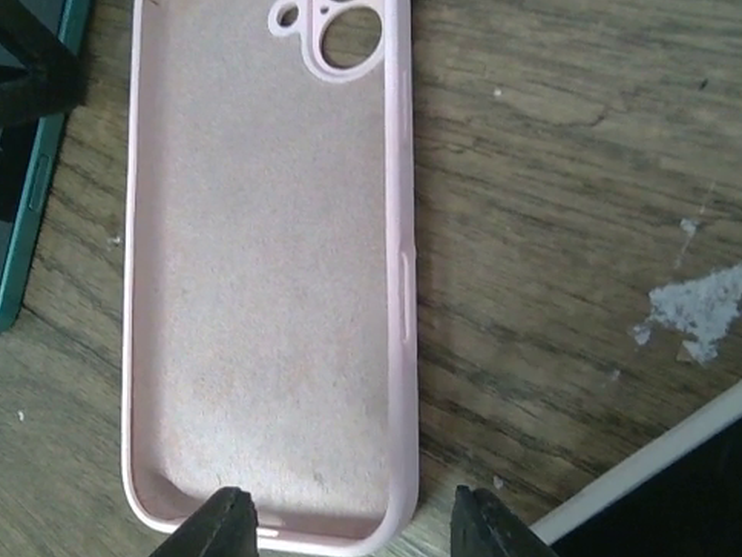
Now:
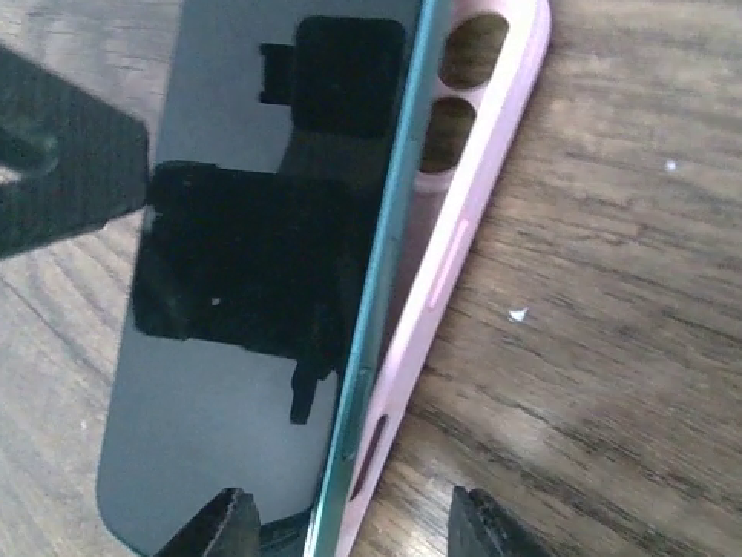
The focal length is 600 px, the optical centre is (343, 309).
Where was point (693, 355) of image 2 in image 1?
[509, 234]
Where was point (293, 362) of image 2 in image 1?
moved
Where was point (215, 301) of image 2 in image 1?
moved
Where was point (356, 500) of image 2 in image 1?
moved
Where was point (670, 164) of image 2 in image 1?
[497, 91]
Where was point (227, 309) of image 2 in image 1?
moved
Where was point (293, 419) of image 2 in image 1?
moved
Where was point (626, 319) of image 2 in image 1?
[463, 210]
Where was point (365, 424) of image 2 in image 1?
moved
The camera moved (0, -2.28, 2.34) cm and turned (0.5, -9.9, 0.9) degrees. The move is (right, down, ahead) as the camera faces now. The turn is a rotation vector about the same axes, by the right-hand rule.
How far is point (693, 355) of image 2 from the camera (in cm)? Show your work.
Match in image 1: (509, 234)
Lens distortion: small
With the camera's turn undone = (509, 234) rotated by (-0.5, 9.9, -0.9) degrees = (626, 231)
Shift in y = 231 - 355 = -124 px
Pixels from centre = 231 - 309 = -78 px
Depth = (focal length * move down - pixels from centre * move ahead) / shift = (600 * (-2.28) - (-78) * 2.34) / (-124) = (-1368 - (-182.52)) / (-124) = -1185.48 / (-124) = 9.6 cm
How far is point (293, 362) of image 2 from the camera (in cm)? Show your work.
Match in image 1: it moved, so can't triangulate
Estimated depth: about 11.3 cm
